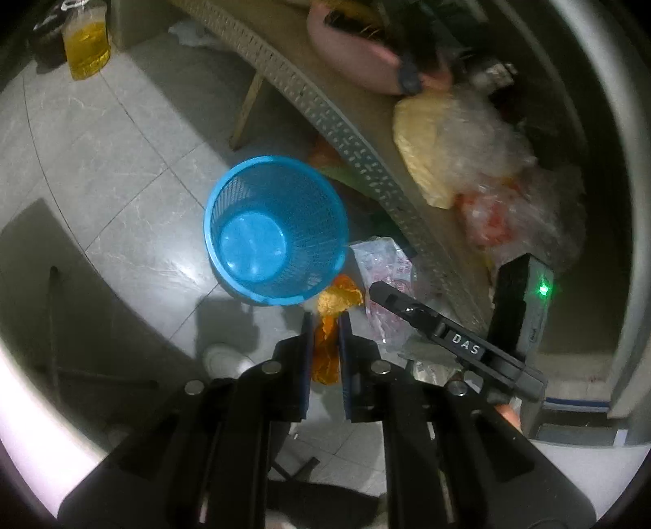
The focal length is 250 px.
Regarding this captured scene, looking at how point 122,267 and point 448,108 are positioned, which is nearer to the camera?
point 448,108

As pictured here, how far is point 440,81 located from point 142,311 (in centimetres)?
72.5

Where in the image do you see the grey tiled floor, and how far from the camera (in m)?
(122, 175), 0.433 m

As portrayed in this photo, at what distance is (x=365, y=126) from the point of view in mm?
314

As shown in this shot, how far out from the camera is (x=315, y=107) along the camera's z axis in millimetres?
310

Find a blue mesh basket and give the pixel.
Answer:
(322,212)

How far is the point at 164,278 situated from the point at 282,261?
292mm

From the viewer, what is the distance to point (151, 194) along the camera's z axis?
1.551 ft

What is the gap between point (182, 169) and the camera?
51.5cm

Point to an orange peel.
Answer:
[330, 322]

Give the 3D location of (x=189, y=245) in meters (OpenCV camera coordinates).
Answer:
(-0.316, -0.031, 0.514)

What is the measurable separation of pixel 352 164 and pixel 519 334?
31.2cm

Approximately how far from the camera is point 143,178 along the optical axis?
462 millimetres

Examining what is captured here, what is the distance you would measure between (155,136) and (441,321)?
0.71m

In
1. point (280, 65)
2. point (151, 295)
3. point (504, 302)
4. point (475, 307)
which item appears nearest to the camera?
point (504, 302)

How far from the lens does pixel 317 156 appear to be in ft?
1.83

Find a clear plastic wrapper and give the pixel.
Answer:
(387, 265)

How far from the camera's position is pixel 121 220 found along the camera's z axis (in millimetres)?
431

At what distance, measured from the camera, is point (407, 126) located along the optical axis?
1.046 ft

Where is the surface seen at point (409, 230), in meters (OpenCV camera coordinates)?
(0.132, -0.045, 0.385)

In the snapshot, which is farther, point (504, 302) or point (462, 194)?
point (462, 194)
